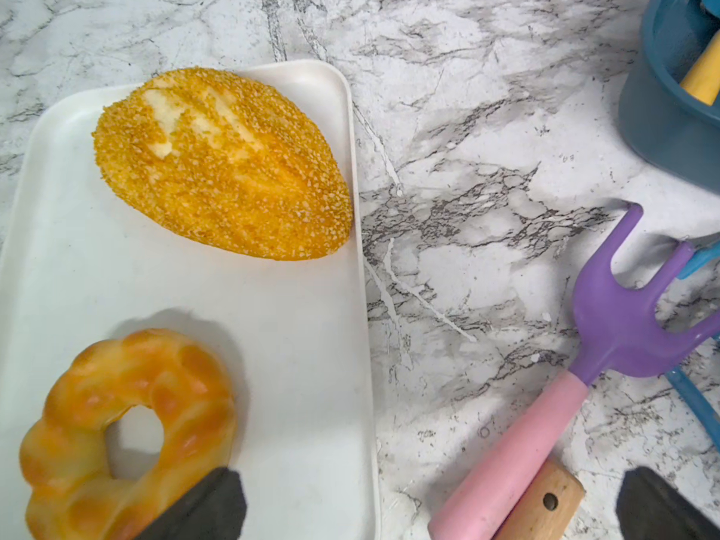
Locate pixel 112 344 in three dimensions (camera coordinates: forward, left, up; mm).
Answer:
(232, 125, -36)

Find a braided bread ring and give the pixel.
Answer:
[127, 439]

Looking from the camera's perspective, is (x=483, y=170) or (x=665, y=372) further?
(x=483, y=170)

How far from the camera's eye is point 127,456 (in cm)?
23.6

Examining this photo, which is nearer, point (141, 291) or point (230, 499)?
point (230, 499)

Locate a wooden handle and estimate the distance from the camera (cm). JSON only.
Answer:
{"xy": [524, 534], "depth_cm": 17.4}

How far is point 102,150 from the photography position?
0.256 metres

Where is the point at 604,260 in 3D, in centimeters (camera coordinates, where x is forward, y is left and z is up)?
(19.4, -12.9, 0.5)

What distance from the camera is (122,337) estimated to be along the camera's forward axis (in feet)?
0.776

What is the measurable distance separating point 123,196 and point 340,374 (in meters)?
0.157

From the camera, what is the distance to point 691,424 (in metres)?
0.188

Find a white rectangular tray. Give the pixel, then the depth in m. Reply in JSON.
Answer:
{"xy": [309, 391], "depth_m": 0.228}

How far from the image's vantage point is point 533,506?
0.585 feet

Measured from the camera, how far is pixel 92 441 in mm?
228

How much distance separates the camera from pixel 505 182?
9.57 inches

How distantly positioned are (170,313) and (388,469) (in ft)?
0.498

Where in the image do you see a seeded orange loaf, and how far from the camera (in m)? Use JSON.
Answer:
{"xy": [220, 167], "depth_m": 0.217}

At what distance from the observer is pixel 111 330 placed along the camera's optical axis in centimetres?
26.2

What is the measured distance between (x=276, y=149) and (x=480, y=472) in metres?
0.184

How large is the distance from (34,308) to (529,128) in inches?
12.82

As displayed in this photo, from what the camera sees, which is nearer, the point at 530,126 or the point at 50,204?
the point at 530,126
